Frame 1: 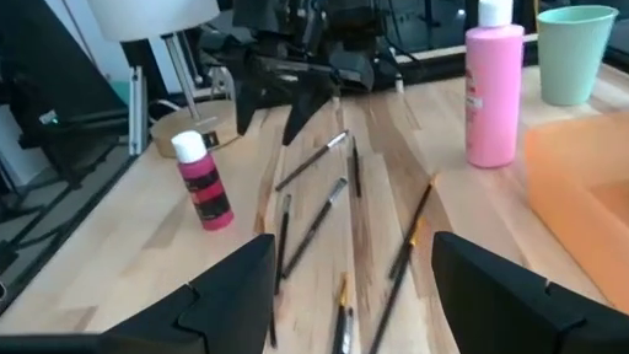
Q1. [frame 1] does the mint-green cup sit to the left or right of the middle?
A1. right

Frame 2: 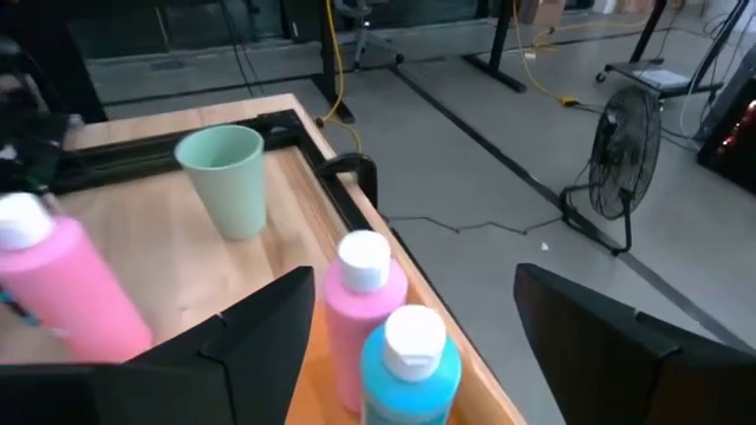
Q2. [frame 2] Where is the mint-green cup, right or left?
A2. left

